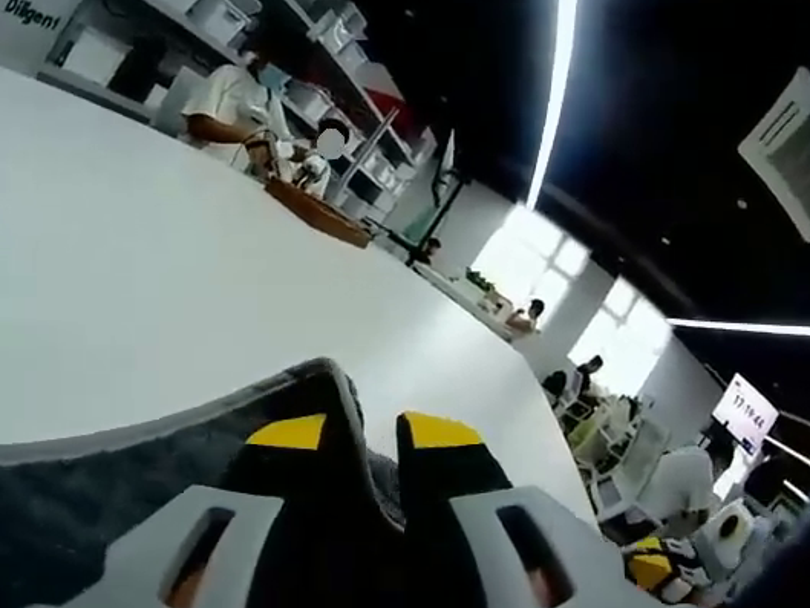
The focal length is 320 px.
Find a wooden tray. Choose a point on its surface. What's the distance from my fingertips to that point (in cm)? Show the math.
Where the fingertips would meet: at (354, 396), depth: about 12.4 cm
Wooden tray: at (305, 207), depth: about 88.0 cm
Ahead = object depth - fingertip depth = 88.0 - 12.4 = 75.6 cm
Right of the fingertips: about -15.1 cm
Down from the fingertips: about -22.9 cm
Distance = sqrt(ahead^2 + right^2 + down^2) = sqrt(75.6^2 + (-15.1)^2 + (-22.9)^2) = 80.4 cm
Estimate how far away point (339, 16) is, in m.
1.948
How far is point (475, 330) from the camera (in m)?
1.049
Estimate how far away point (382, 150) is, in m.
4.230
